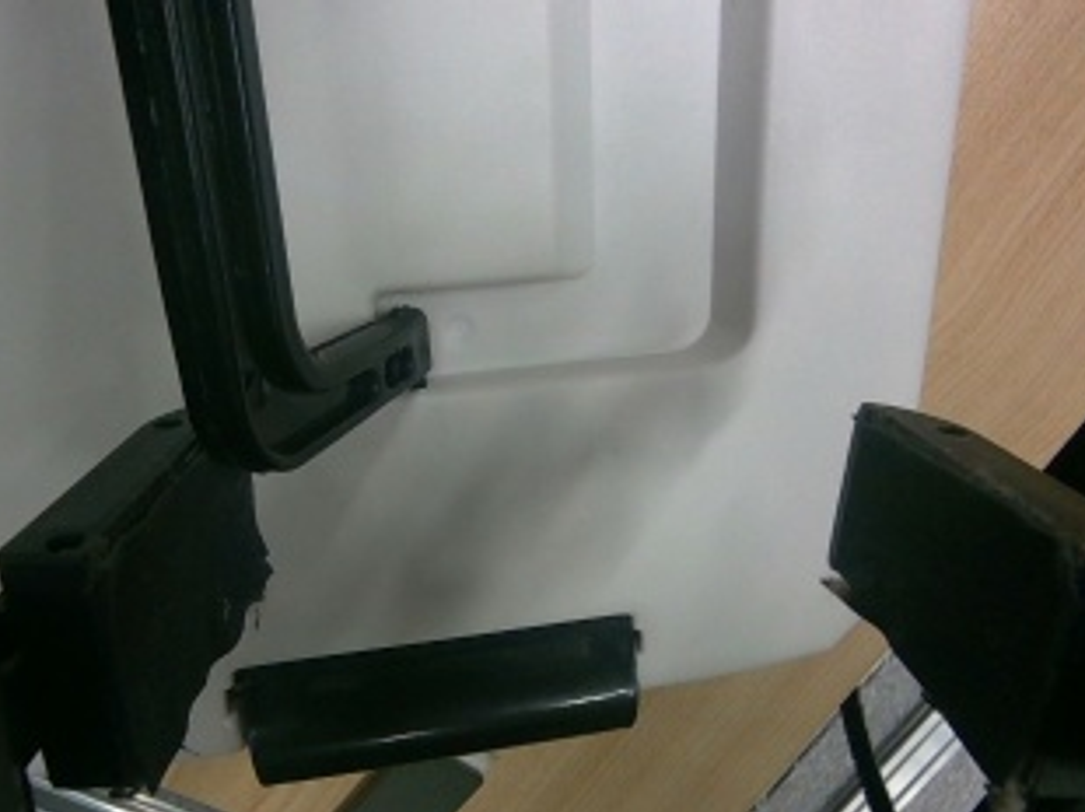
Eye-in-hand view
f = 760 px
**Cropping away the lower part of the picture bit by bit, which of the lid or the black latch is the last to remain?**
the lid

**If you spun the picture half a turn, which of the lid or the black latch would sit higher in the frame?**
the black latch

